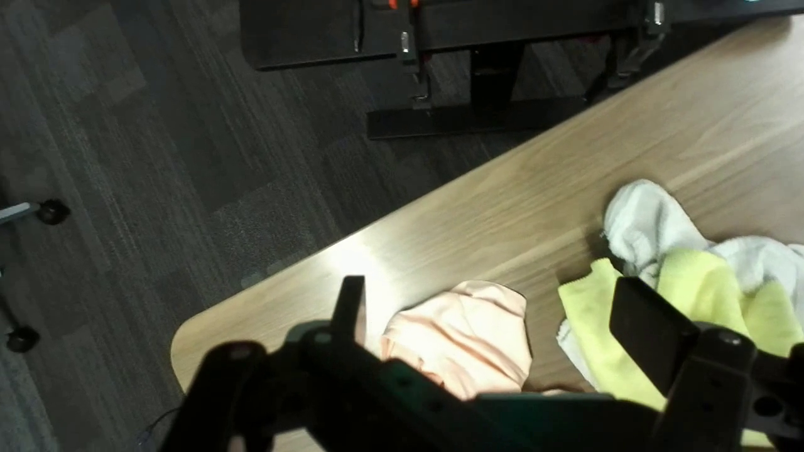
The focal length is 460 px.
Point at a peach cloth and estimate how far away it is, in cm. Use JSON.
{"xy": [456, 336], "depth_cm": 48.6}
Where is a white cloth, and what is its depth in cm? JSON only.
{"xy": [649, 228], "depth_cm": 46.7}
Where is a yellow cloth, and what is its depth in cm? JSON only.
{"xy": [699, 286], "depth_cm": 43.4}
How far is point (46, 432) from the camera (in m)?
1.406
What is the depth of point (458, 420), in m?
0.080
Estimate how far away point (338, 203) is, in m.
1.270
